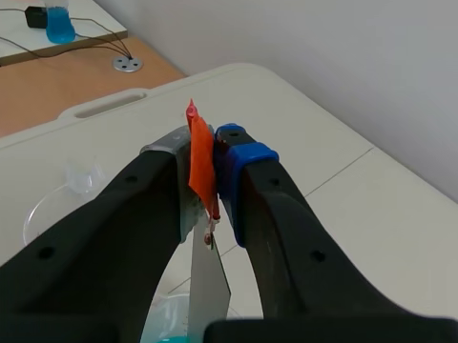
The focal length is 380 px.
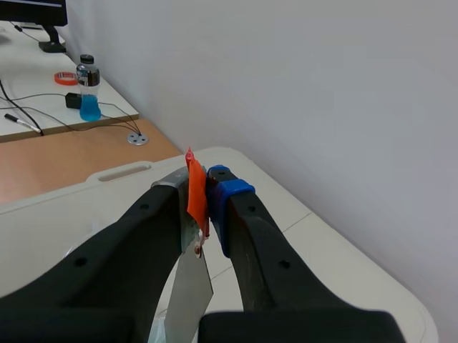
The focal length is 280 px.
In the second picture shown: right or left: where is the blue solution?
left
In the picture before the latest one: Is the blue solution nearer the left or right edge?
left
